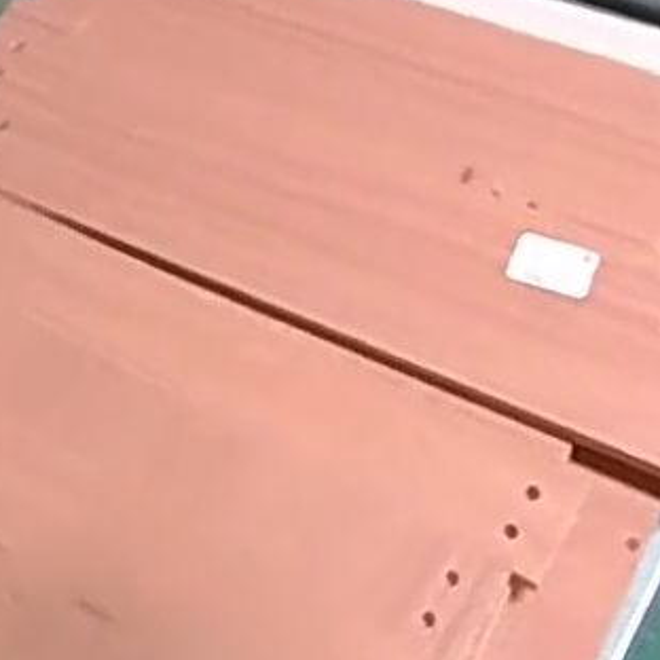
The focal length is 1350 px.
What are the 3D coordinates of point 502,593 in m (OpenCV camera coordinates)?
(0.116, 0.176, 0.919)

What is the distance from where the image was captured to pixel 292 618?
926 millimetres

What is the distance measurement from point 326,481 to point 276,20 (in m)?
0.45

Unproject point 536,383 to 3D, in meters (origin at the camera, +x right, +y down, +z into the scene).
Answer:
(0.150, 0.039, 0.983)

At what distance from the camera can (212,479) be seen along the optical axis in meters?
0.98

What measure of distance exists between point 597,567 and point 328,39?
51.9 centimetres

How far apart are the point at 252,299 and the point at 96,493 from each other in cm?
19.2

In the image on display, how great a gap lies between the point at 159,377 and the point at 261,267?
119 millimetres

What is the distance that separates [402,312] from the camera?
3.367 ft

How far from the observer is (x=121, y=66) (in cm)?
117.8

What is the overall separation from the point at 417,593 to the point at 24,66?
60.0 cm

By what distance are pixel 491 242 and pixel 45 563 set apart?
411mm

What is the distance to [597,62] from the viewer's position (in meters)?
1.17

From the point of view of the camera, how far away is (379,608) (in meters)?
0.92

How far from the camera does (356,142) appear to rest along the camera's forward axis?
3.639 feet

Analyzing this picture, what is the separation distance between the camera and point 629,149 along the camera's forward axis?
3.624ft

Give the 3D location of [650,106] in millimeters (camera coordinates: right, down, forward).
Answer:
(273, -191, 1138)

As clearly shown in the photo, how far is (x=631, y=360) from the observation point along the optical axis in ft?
3.22
